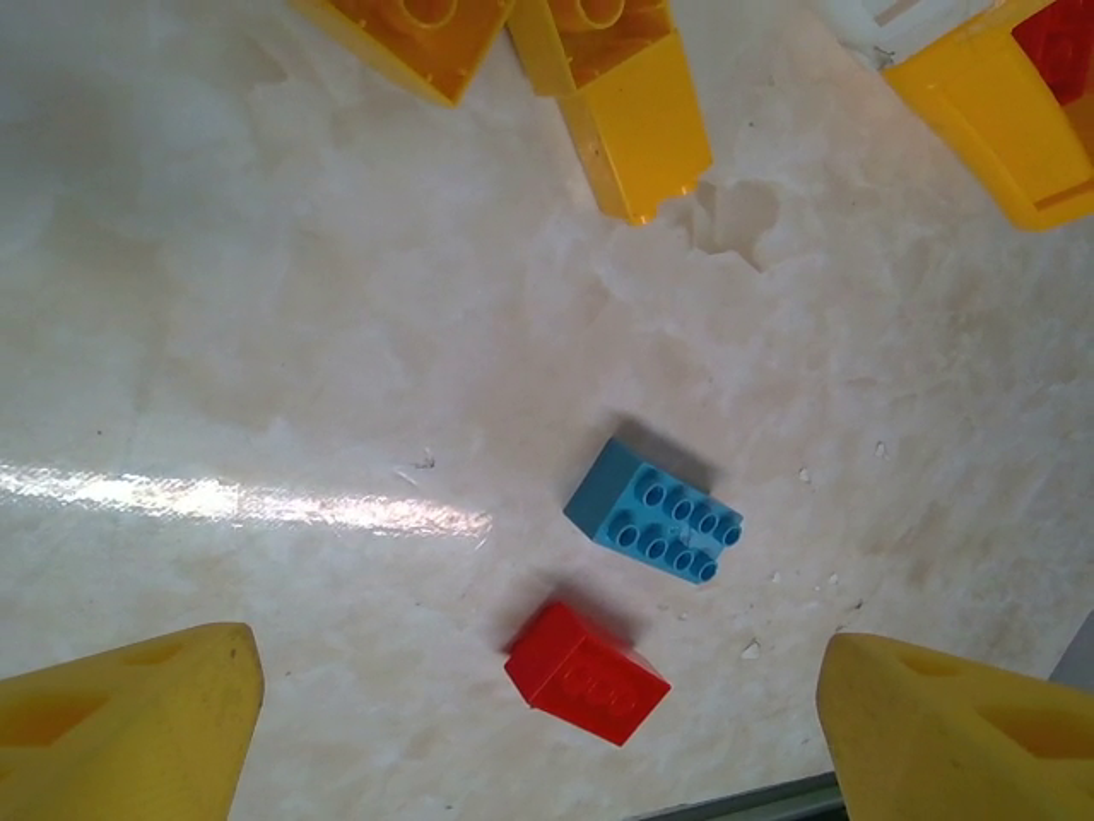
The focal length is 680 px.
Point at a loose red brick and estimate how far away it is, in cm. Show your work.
Pixel: (585, 673)
Endpoints: (549, 714), (614, 637)
Size in the image = √((614 − 549)² + (714 − 637)²) = 101 px
Actual size ≈ 3.5 cm
Distance from the camera = focal length × actual size / size in the image = 680 × 3.5 / 101 = 23.6 cm
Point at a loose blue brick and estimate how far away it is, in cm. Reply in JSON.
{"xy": [653, 515], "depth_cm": 23.0}
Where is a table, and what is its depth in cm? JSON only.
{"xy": [258, 308], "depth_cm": 16.2}
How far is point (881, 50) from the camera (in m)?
0.181
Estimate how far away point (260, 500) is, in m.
0.181
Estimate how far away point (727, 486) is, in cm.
27.4
